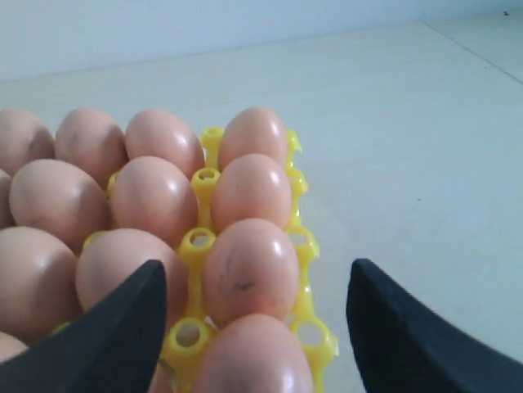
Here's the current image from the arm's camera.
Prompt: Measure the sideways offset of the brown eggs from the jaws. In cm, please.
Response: 0.3 centimetres left

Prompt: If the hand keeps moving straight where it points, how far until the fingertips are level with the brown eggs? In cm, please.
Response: 3.9 centimetres

